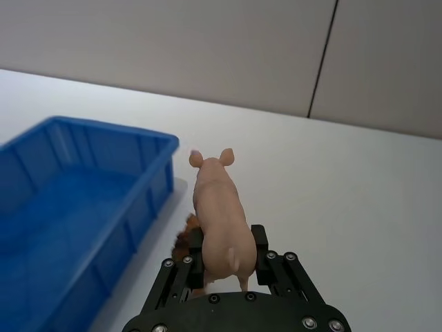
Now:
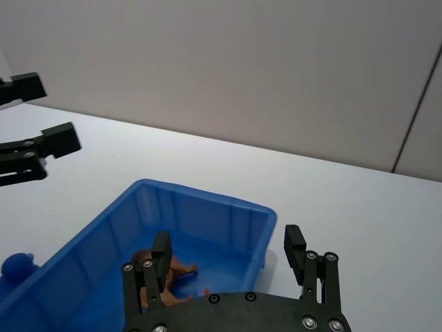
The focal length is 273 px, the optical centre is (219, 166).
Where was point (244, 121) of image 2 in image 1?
[173, 73]
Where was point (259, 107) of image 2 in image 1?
[185, 58]
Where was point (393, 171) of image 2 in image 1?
[308, 116]
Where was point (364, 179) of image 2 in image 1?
[281, 122]
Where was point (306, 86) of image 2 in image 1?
[225, 34]
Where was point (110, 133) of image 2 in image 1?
[38, 89]
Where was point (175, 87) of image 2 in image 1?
[103, 39]
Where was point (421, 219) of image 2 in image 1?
[321, 151]
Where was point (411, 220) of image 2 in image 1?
[312, 151]
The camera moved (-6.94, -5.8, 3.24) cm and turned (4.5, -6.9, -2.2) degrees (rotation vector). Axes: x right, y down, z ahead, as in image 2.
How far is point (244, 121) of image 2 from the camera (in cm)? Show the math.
Same point in image 1: (173, 73)
Lens distortion: small
Corrected for the turn = (173, 73) rotated by (-4.5, 6.9, 2.2) degrees = (210, 96)
Shift in x = 210 - 244 = -34 px
Pixels from centre = 210 - 219 = -9 px
Depth = (focal length × move right - pixels from centre × move ahead) / shift = (273 × (-6.94) - (-9) × 3.24) / (-34) = (-1894.62 - (-29.16)) / (-34) = -1865.46 / (-34) = 54.9 cm
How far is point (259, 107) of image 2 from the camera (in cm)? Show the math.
Same point in image 1: (185, 58)
Lens distortion: small
Corrected for the turn = (185, 58) rotated by (-4.5, 6.9, 2.2) degrees = (222, 82)
Shift in x = 222 - 259 = -37 px
Pixels from centre = 222 - 219 = 3 px
Depth = (focal length × move right - pixels from centre × move ahead) / shift = (273 × (-6.94) - 3 × 3.24) / (-37) = (-1894.62 - 9.72) / (-37) = -1904.34 / (-37) = 51.5 cm
